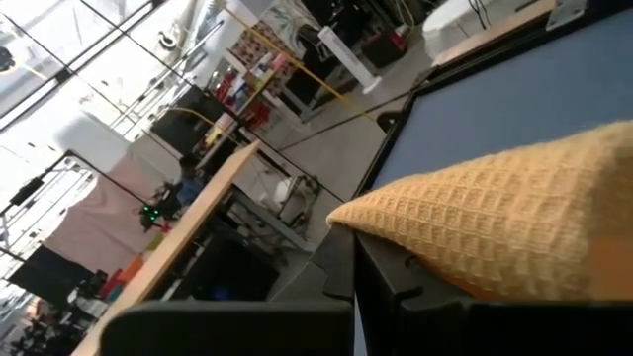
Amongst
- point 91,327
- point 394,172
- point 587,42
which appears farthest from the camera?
point 91,327

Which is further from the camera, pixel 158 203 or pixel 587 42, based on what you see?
pixel 158 203

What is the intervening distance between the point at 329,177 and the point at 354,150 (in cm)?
35.5

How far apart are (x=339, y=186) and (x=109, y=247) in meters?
2.08

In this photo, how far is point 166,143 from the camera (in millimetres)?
2859

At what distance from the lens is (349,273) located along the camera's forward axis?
0.223 feet

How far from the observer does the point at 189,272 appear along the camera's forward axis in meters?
2.38

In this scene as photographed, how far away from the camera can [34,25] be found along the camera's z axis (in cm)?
283.7

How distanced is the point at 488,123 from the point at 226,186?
163.1 cm

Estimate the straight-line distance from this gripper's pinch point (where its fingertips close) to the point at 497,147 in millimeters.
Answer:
421

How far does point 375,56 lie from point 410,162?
11.985 feet

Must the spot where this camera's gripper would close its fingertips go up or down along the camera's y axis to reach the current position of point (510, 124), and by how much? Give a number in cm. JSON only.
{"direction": "up", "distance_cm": 10.2}

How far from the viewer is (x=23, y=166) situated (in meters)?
2.64

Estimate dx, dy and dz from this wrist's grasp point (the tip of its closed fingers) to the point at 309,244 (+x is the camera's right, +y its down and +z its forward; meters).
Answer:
(-0.085, 0.459, 2.307)

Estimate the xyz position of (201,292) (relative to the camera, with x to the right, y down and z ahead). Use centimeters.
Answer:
(-86.1, 81.2, 233.1)

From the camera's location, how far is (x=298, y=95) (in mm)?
4828

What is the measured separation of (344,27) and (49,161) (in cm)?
343.5

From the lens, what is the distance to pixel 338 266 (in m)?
0.07

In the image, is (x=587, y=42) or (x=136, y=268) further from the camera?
(x=136, y=268)

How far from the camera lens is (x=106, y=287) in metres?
2.47

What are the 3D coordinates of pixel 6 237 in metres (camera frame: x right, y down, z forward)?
(-2.457, 0.445, 2.493)

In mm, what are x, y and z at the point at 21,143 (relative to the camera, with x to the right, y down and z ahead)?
(-2486, -312, 2644)

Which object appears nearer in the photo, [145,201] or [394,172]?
[394,172]

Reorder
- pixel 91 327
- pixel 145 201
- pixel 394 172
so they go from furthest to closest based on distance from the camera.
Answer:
1. pixel 145 201
2. pixel 91 327
3. pixel 394 172

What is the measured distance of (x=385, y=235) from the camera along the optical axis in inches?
3.43

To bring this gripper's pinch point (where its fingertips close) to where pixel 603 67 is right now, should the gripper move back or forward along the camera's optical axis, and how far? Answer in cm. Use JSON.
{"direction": "forward", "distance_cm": 29.0}

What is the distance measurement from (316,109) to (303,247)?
10.343 feet
